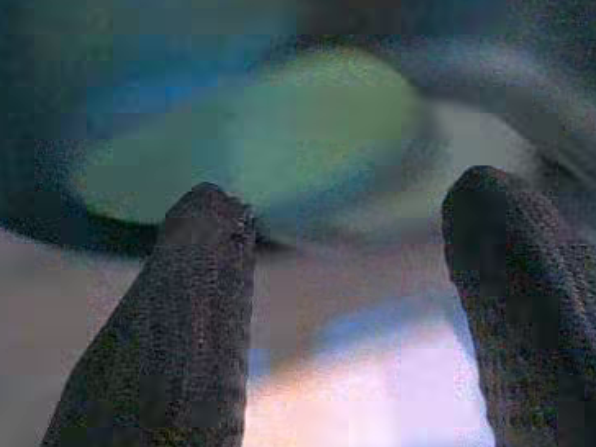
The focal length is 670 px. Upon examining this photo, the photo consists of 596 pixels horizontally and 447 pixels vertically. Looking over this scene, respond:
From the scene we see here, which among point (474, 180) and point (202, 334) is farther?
point (474, 180)

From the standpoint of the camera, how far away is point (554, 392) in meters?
0.068

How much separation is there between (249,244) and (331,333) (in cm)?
7.6

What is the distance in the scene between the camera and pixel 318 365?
158 millimetres

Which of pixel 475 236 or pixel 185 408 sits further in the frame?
pixel 475 236

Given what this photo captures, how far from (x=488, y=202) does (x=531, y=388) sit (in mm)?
28

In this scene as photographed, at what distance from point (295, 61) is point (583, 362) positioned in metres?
0.454

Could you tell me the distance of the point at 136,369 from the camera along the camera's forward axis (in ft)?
0.216

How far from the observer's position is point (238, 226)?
9.3 centimetres

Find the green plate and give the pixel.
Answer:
(266, 135)

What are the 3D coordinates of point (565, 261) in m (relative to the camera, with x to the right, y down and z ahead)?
(0.030, 0.004, 0.075)

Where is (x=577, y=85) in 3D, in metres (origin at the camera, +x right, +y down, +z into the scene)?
(0.215, -0.106, 0.500)

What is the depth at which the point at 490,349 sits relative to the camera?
84 mm

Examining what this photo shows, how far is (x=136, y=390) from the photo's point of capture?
0.064 m

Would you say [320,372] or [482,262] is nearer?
[482,262]

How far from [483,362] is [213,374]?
0.037m

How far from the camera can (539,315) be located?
7.2cm

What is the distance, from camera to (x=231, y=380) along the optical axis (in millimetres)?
70
